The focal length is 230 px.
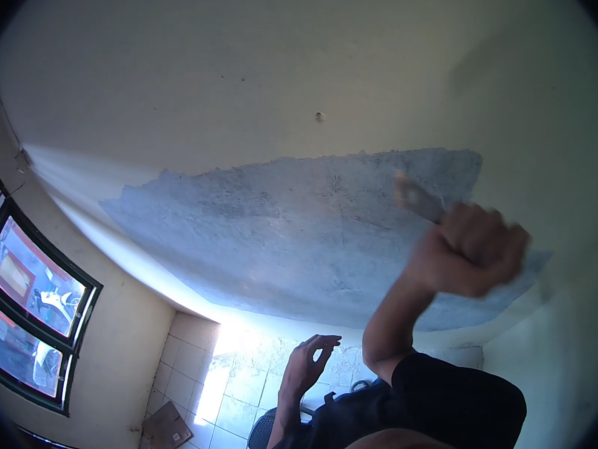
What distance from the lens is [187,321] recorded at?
190.2 cm

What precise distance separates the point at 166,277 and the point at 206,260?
56.8 cm

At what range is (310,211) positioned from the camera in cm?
40.8

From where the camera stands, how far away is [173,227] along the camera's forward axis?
590 millimetres

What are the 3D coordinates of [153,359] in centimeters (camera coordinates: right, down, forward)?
(-134.8, 125.6, 154.9)

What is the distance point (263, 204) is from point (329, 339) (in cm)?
30.9

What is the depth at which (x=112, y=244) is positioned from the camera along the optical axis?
1.04 m

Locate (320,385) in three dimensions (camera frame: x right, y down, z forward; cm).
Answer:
(14.7, 111.5, 131.0)

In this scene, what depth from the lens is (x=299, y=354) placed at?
16.06 inches

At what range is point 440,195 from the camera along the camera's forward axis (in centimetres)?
30.7

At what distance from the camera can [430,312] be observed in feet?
2.31

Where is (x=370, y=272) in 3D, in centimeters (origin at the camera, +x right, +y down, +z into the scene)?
(17.4, 11.7, 53.8)

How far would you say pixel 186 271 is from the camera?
897mm

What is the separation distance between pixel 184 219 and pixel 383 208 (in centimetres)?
46.0

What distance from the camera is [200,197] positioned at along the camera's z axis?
44.7 centimetres
